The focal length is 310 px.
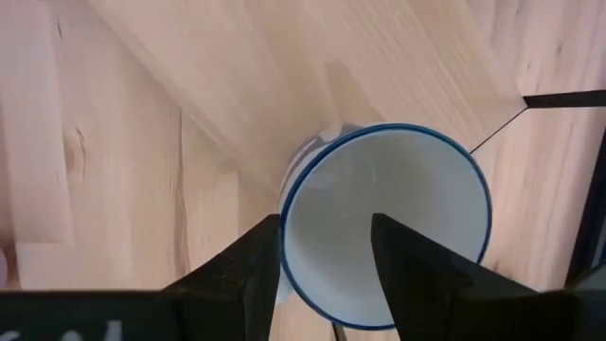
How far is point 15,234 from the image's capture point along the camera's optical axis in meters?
0.251

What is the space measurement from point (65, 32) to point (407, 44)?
0.822ft

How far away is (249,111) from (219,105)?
0.021 meters

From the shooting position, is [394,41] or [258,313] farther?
[394,41]

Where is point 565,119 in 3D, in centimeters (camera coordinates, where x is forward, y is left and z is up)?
(28.9, -25.3, 5.0)

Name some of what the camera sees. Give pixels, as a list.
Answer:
- blue-patterned mug [417,185]

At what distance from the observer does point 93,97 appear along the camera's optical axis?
0.779 feet

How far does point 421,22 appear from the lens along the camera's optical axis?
0.210 m

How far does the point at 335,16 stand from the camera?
20.4cm

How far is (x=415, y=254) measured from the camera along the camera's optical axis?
0.074m

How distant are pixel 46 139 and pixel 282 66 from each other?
19.6cm

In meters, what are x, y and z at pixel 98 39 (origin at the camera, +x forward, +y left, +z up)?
(0.230, 0.153, 0.101)

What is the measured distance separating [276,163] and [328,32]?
96 mm

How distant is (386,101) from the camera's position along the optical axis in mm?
219

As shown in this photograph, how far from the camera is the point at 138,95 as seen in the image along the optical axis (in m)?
0.241

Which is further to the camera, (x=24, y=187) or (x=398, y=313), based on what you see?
(x=24, y=187)

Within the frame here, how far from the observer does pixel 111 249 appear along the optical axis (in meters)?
0.263

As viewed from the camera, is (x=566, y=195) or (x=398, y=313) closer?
(x=398, y=313)
